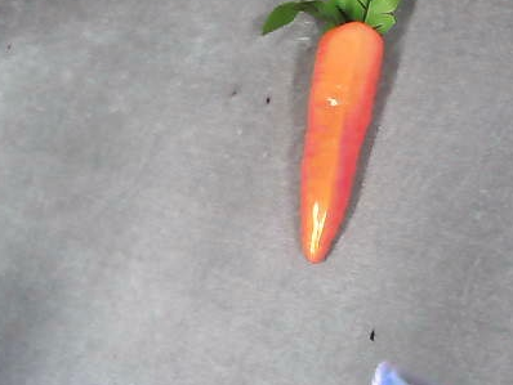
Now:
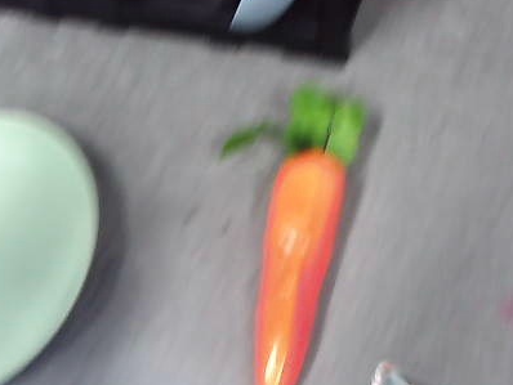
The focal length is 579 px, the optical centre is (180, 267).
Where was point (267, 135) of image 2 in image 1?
[307, 12]
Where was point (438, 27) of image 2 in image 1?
out of view
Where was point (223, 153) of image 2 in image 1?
[265, 30]
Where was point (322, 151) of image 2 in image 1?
[362, 20]
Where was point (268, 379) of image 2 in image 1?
[314, 223]
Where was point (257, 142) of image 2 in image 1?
[297, 18]
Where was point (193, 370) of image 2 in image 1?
[241, 226]
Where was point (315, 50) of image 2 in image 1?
out of view
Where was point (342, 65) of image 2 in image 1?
out of view
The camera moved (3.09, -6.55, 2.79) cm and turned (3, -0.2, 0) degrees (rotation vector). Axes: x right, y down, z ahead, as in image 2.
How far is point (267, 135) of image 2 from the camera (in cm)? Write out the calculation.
Same point in image 1: (307, 12)
Lens distortion: small
Without the rotation = (307, 12) rotated by (-3, 0.2, 0) degrees = (306, 47)
Parallax in y = 47 - 135 = -88 px
Pixels from centre = 47 - 267 = -220 px
Depth = (focal length × move down - pixels from centre × move ahead) / parallax = (579 × (-6.55) - (-220) × 2.79) / (-88) = (-3792.45 - (-613.8)) / (-88) = -3178.65 / (-88) = 36.1 cm
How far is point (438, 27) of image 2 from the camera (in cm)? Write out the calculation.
Same point in image 1: out of view, so can't triangulate
Depth ≈ 36.4 cm
